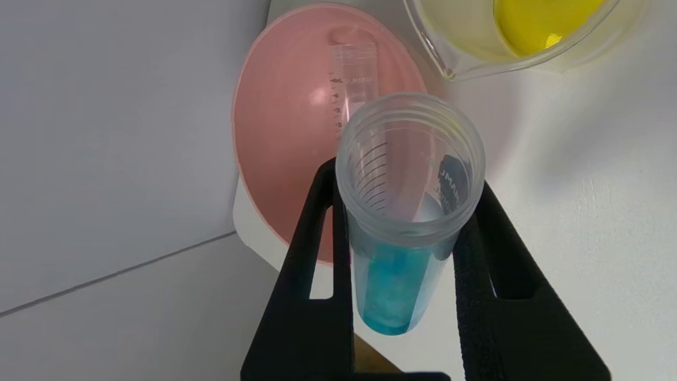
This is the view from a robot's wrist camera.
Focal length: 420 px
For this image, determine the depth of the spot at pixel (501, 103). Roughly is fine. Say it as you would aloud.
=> twenty-five centimetres
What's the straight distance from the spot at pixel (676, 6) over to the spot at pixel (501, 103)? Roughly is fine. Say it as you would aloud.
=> nine centimetres
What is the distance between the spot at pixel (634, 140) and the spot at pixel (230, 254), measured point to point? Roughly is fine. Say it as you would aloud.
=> thirty-eight centimetres
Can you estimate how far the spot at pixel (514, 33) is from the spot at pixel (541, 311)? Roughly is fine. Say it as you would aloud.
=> twenty centimetres
